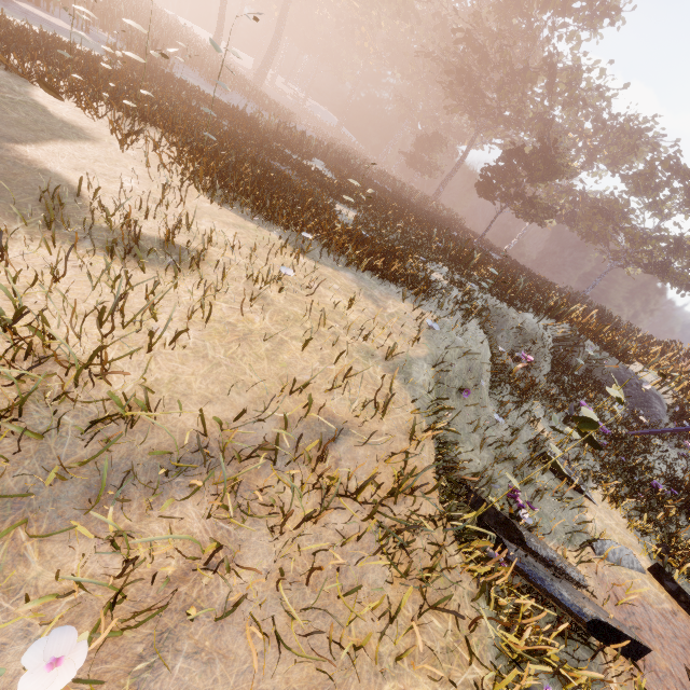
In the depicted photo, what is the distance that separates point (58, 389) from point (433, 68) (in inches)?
2520

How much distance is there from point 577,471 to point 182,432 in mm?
7527

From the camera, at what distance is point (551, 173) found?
25812 mm

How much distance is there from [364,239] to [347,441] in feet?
19.1

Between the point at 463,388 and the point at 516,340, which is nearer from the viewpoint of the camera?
the point at 463,388

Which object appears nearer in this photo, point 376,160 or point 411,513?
point 411,513

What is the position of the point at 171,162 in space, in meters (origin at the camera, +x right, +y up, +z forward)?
(-3.15, 3.33, 6.29)

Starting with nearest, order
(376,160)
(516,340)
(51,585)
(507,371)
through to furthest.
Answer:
1. (51,585)
2. (507,371)
3. (516,340)
4. (376,160)

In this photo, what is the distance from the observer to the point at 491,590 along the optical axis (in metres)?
3.03

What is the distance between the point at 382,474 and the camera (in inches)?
126

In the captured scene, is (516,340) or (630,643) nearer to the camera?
(630,643)

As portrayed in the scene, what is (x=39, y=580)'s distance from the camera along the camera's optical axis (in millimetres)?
1922

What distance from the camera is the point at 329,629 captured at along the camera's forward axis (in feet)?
7.53

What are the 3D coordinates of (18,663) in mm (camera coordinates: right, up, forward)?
(-1672, -1633, 1769)

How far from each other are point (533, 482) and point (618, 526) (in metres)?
1.81

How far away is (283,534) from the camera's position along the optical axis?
233 centimetres

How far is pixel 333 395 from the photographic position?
363cm

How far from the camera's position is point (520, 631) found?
3.34 metres

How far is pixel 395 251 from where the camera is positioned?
836 cm

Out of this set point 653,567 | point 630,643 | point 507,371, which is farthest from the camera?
point 507,371

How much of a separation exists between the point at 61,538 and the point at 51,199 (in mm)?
4050

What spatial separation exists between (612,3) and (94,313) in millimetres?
50870

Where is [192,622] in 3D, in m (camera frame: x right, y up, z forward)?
(-0.88, -1.59, 1.98)
